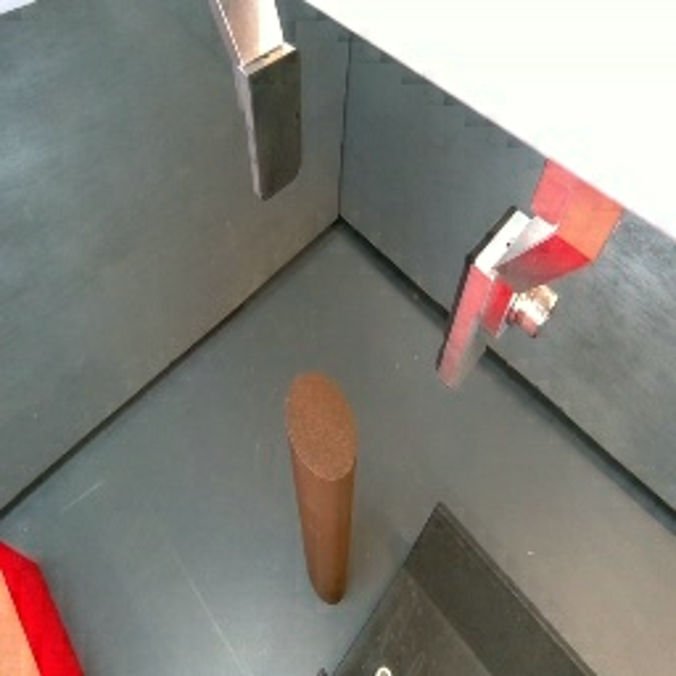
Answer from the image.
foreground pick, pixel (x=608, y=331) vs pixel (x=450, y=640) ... Pixel (x=450, y=640)
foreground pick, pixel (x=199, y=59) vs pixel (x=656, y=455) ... Pixel (x=656, y=455)
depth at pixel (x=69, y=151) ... 289 mm
